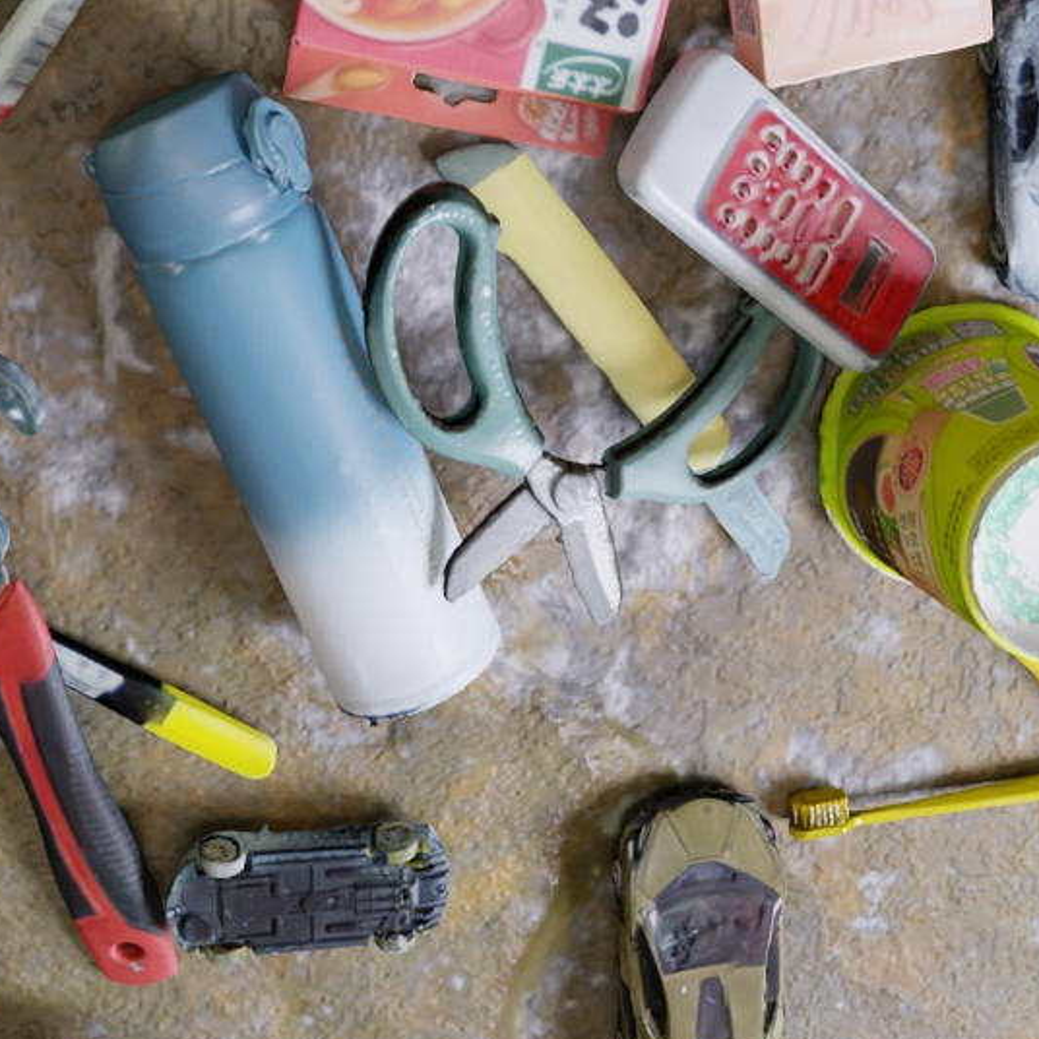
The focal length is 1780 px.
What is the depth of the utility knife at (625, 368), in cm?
63.0
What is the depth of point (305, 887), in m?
0.656
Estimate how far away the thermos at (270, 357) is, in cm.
58.6
